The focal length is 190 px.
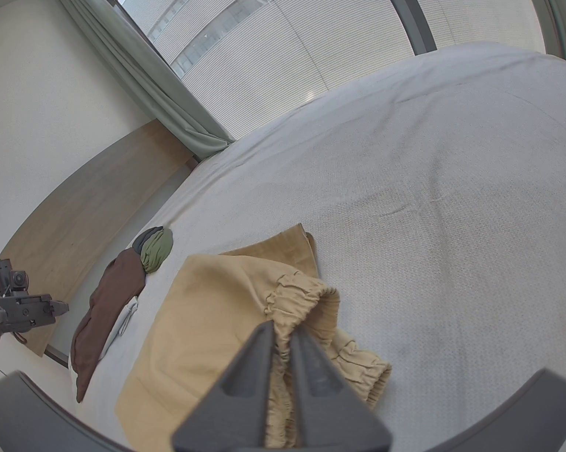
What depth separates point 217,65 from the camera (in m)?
0.925

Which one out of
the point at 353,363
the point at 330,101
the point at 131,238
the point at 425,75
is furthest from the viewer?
the point at 131,238

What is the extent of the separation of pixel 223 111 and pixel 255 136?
0.497m

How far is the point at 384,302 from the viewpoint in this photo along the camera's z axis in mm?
116

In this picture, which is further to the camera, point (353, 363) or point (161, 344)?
point (161, 344)

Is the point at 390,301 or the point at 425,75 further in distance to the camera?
the point at 425,75

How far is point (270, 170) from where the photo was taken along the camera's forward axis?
0.404m

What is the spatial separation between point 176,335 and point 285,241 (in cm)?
15.0

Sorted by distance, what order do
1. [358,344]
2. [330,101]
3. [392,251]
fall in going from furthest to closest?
[330,101]
[392,251]
[358,344]

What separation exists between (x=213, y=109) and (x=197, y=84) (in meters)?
0.203

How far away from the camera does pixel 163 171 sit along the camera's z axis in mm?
1070

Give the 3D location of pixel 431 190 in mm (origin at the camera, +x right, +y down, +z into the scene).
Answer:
(138, -33, 148)

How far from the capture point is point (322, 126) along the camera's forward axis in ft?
1.438

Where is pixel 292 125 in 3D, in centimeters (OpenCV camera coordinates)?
(3.3, -35.1, 62.3)

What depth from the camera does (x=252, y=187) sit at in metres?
0.392

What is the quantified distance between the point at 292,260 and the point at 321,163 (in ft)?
0.627

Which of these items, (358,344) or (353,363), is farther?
(358,344)

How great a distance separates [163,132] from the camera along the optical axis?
3.617ft

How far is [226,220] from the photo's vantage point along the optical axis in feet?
1.138

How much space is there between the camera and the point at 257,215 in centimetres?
29.4

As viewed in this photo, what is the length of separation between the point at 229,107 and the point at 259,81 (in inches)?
10.39

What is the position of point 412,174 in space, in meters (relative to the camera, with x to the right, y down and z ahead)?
(0.137, -0.054, 0.175)

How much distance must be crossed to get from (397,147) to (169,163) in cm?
131.2
